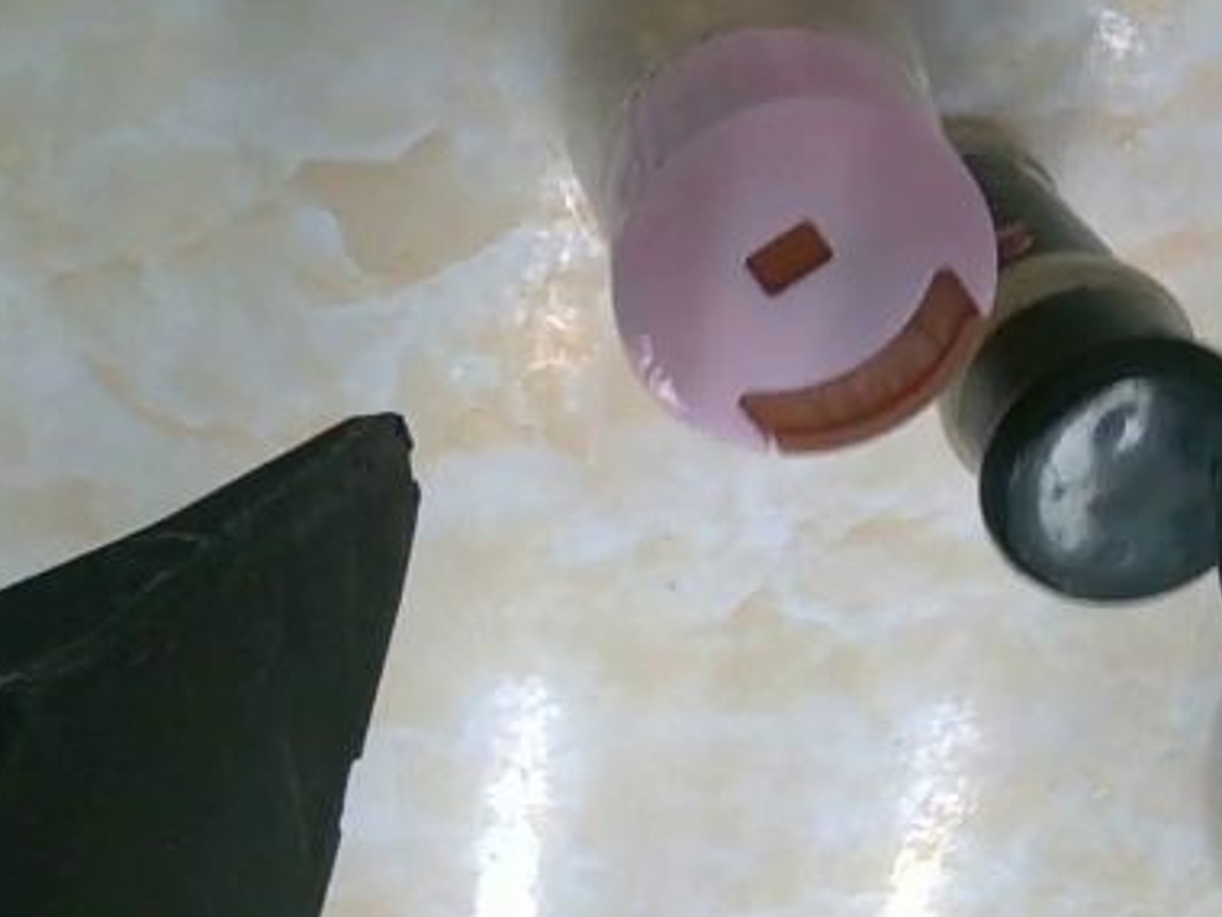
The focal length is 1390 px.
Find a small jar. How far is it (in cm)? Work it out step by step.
Position in the image: (1094, 410)
Endpoints: (966, 460), (1148, 278)
Size in the image = √((1148 - 966)² + (460 - 278)²) = 257 px
Real size ≈ 3.6 cm
Distance = focal length · real size / size in the image = 1390 · 3.6 / 257 = 19.5 cm
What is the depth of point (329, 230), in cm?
26.5
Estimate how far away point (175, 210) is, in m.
0.260
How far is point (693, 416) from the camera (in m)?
0.170
